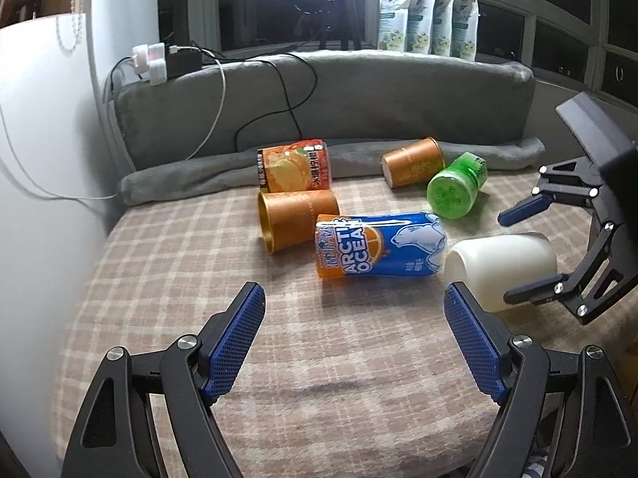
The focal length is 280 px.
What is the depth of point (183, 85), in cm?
35.7
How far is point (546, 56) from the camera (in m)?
1.15
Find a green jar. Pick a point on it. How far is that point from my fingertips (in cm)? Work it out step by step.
Where the fingertips would meet: pixel (354, 284), depth ≈ 13.1 cm
Green jar: pixel (456, 191), depth ≈ 34.1 cm
Ahead = object depth - fingertip depth = 34.1 - 13.1 = 21.0 cm
Right of the fingertips ≈ 13.0 cm
Down from the fingertips ≈ -6.1 cm
Distance = √(ahead² + right² + down²) = √(21.0² + 13.0² + (-6.1)²) = 25.4 cm
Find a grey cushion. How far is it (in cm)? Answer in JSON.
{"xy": [360, 101], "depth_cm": 43.9}
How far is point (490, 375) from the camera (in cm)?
6.7
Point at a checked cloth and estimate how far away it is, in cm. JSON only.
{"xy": [180, 272], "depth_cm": 27.7}
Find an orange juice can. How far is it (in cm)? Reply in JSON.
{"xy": [293, 167], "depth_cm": 35.3}
